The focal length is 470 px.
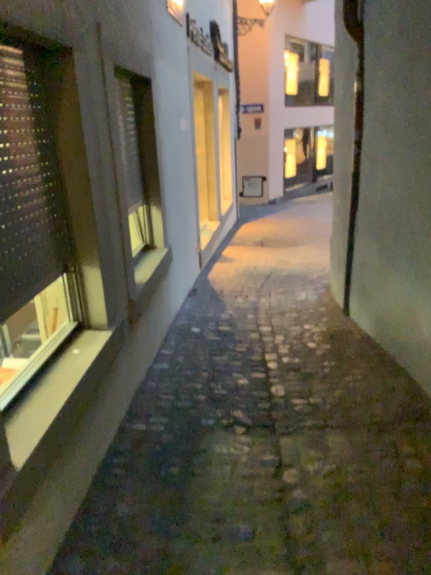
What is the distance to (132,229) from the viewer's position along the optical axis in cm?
272

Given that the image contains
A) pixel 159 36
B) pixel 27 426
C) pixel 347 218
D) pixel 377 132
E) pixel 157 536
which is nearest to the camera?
pixel 27 426

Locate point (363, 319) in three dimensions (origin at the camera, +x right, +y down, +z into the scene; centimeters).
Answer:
(111, 28, 350)

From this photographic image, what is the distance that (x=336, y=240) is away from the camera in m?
3.89

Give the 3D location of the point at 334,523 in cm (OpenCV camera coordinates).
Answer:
(44, 88, 171)

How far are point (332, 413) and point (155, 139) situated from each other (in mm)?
2137

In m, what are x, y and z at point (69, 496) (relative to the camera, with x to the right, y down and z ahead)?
(-0.52, 0.77, 1.68)

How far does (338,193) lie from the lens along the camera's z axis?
3.73 meters

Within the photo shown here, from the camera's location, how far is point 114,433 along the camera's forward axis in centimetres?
224

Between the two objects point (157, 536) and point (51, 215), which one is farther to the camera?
point (51, 215)

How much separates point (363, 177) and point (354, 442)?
193 centimetres

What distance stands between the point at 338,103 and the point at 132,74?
5.62 ft

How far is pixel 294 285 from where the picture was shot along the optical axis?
4895mm

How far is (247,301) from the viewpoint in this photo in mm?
4395

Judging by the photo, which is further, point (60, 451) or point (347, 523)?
point (347, 523)

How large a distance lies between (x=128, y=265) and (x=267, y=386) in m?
1.07

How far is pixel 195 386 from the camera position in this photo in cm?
276

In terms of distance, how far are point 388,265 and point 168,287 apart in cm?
162

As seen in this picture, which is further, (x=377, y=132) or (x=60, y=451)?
(x=377, y=132)

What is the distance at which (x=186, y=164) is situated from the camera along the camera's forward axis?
4.44 metres

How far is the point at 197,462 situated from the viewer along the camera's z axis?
2.06 m

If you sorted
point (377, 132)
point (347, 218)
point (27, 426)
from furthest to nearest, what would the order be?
point (347, 218)
point (377, 132)
point (27, 426)

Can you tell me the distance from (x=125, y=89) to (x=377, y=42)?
1.57m
